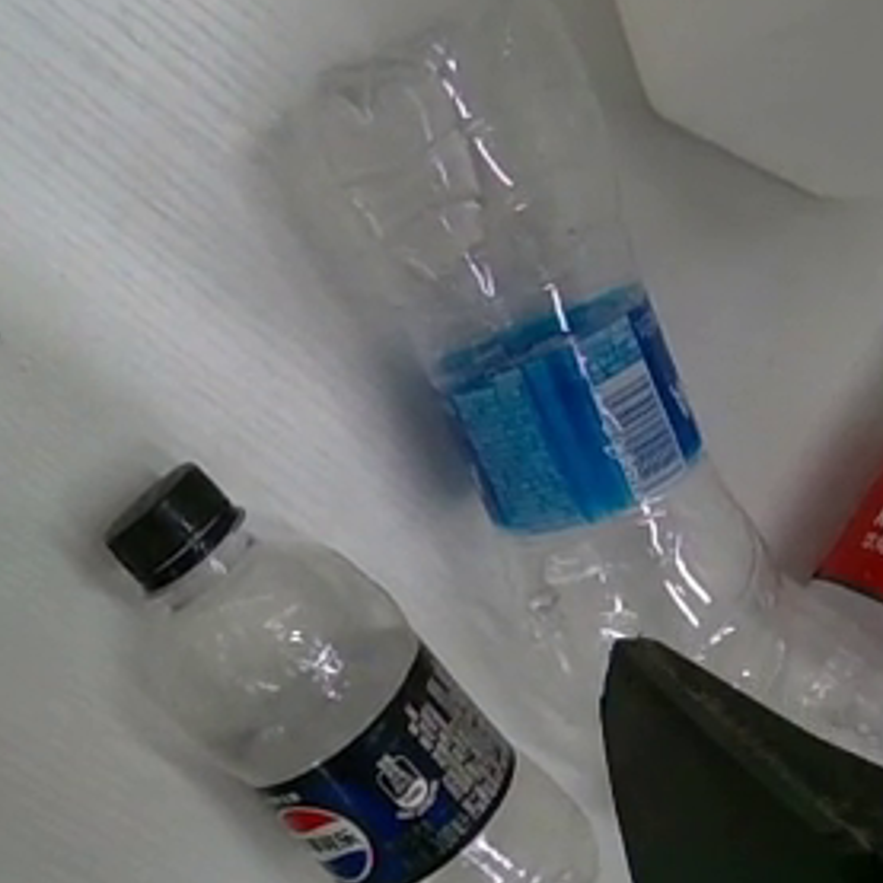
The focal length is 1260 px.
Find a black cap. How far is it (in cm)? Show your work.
Location: (167, 533)
Opposite edges: (131, 569), (214, 486)
Span in the image = sqrt((214 - 131)**2 + (569 - 486)**2) = 117 px
True span ~ 2.8 cm
Depth = focal length * true span / span in the image = 1260 * 2.8 / 117 = 30.2 cm
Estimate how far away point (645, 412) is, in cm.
29.6
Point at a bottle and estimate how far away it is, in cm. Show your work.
Location: (288, 661)
Opposite edges: (269, 802), (432, 654)
Span in the image = sqrt((432 - 269)**2 + (802 - 654)**2) = 220 px
True span ~ 5.4 cm
Depth = focal length * true span / span in the image = 1260 * 5.4 / 220 = 30.9 cm
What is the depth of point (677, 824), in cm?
12.1
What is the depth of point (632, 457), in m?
0.296
